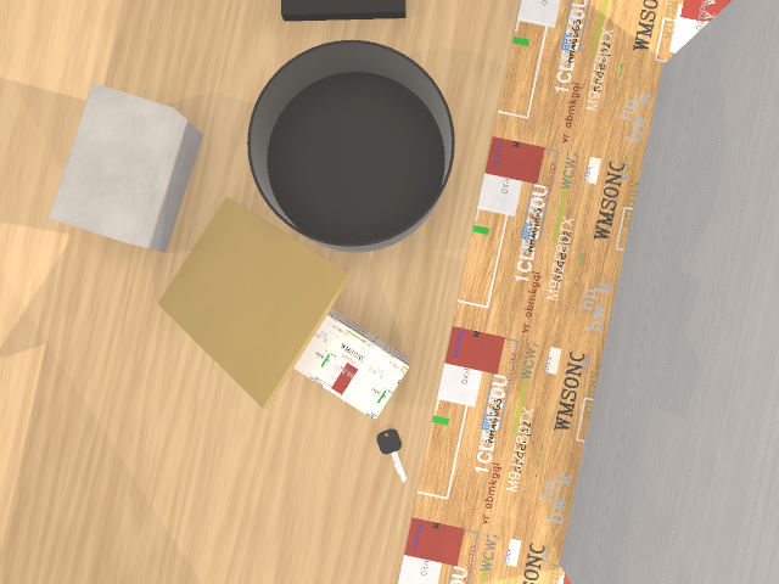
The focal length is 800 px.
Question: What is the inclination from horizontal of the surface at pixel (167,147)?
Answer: 89 deg

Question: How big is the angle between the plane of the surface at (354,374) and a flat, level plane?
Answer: 0 deg

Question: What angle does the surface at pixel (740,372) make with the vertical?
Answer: 0 deg

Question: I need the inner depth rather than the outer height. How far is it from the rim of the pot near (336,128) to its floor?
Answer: 8.8 cm

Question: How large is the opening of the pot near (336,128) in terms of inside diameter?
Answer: 19.0 cm

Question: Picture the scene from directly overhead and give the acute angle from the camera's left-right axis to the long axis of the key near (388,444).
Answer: 69 deg

